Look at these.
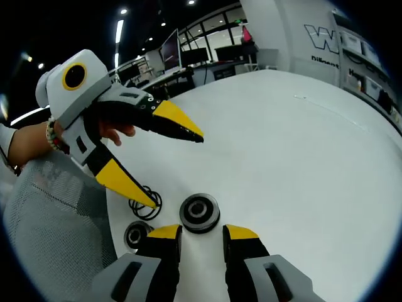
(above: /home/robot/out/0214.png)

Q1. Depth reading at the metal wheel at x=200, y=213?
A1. 126 millimeters

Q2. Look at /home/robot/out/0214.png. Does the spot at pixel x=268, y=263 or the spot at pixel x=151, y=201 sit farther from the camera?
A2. the spot at pixel x=151, y=201

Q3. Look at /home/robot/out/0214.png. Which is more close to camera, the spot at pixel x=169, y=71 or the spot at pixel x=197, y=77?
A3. the spot at pixel x=169, y=71

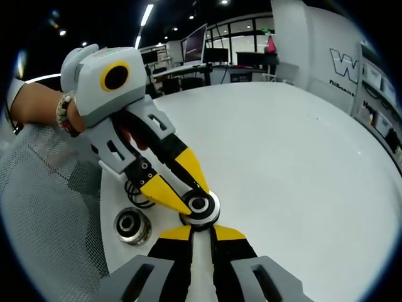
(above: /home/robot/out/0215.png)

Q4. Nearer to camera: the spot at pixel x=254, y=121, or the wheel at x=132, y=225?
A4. the wheel at x=132, y=225

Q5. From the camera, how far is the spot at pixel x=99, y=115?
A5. 87 millimeters

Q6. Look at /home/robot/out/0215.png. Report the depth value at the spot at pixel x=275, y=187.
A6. 151 millimeters

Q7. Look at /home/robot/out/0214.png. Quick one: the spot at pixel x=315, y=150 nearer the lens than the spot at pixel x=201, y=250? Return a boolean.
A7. false

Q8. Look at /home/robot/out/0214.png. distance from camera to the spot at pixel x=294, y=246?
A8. 87 millimeters

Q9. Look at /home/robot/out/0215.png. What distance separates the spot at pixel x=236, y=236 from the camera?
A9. 83 millimeters

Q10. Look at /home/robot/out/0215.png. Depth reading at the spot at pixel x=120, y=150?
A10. 103 millimeters

